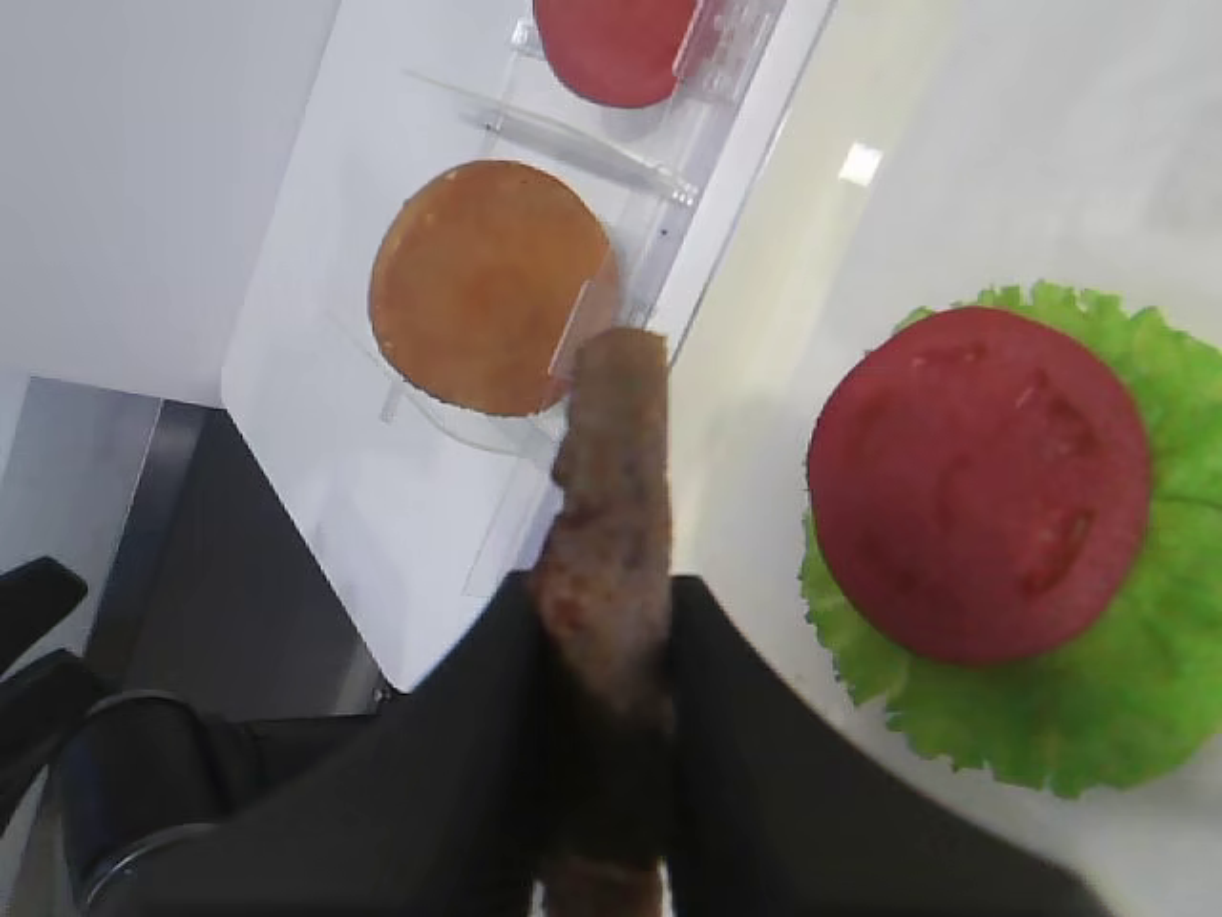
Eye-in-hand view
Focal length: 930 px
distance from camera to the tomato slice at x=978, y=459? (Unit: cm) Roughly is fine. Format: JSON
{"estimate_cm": 22}
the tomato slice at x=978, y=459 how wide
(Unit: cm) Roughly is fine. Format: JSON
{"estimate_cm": 8}
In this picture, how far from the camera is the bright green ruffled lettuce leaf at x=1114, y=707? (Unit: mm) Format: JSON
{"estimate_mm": 197}
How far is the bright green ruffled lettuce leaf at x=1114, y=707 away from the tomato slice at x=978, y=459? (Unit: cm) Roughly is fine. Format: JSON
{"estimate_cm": 6}
